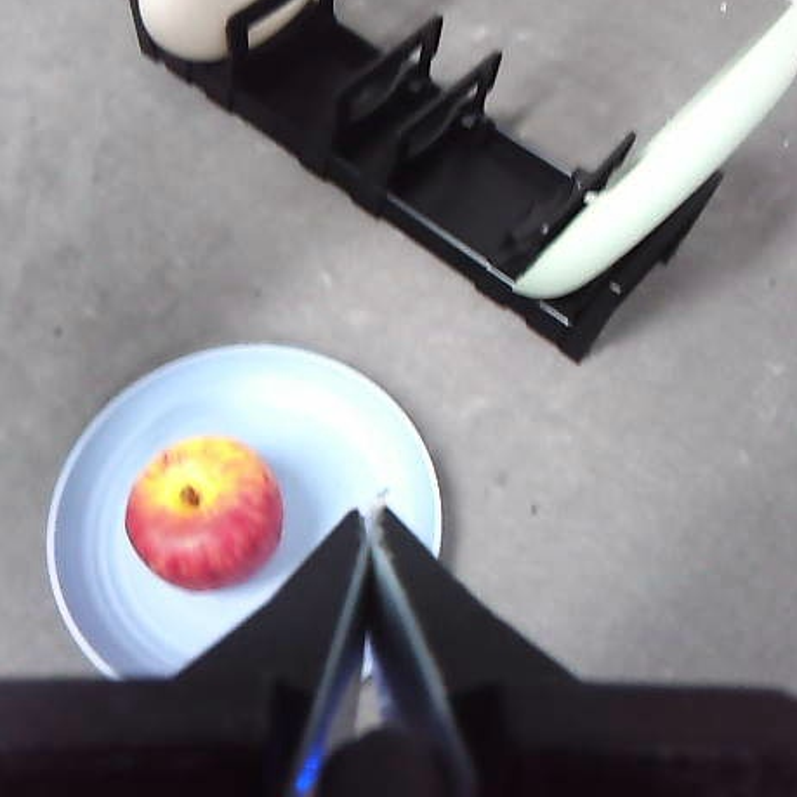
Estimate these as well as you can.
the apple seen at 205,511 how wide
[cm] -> The estimated width of the apple seen at 205,511 is 7.2 cm.
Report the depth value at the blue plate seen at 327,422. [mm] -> In camera coordinates, the blue plate seen at 327,422 has a depth of 457 mm.
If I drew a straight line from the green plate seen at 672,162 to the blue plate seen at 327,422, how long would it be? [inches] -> The direct distance between the green plate seen at 672,162 and the blue plate seen at 327,422 works out to 9.0 in.
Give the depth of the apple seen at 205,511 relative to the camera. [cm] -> From the lens, the apple seen at 205,511 is about 35.6 cm away.
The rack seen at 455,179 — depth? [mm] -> Looking through the camera, the rack seen at 455,179 is about 547 mm away.
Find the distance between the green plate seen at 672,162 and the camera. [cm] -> The z-distance from the camera to the green plate seen at 672,162 is 34.8 cm.
